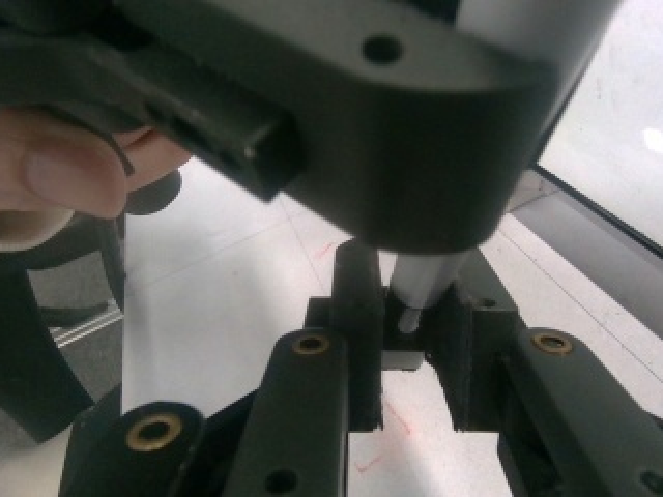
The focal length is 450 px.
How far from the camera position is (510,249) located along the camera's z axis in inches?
8.33

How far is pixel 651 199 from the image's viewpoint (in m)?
0.157

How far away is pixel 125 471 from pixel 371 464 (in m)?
0.118

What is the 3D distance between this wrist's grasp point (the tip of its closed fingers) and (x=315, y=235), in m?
0.155

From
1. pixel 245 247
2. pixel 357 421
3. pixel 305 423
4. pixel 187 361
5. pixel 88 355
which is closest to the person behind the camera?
pixel 305 423

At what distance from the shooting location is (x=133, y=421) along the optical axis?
0.075 meters

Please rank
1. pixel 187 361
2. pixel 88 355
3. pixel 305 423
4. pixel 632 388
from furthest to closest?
pixel 88 355, pixel 187 361, pixel 632 388, pixel 305 423

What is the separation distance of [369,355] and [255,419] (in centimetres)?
3.4

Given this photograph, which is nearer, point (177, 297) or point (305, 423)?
point (305, 423)

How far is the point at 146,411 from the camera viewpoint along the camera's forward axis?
0.077 metres

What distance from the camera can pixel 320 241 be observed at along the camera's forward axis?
25.9 cm

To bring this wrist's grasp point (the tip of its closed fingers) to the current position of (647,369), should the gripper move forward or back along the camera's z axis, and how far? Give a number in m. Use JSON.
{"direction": "forward", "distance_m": 0.043}

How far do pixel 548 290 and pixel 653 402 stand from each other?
0.058 meters

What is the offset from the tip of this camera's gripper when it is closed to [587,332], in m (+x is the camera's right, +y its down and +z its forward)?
(0.084, 0.027, 0.059)

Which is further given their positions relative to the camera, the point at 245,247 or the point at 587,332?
the point at 245,247

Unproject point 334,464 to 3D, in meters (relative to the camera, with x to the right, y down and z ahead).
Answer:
(0.001, 0.029, 0.061)

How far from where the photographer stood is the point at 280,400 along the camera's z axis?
0.074 m

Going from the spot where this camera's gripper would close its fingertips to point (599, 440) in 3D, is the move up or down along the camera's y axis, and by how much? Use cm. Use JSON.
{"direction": "down", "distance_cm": 2.1}

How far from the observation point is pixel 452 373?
10.1cm

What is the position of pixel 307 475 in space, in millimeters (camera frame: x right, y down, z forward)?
(-3, 30, 60)

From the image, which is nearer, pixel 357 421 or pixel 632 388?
pixel 357 421

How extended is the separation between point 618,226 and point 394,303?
0.112 meters

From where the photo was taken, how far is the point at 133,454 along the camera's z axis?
0.067 meters

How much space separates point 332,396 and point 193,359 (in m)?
0.169

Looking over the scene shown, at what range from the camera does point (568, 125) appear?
7.52 inches

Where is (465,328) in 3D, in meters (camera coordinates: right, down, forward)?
(0.028, 0.017, 0.093)

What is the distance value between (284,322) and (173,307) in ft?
0.238
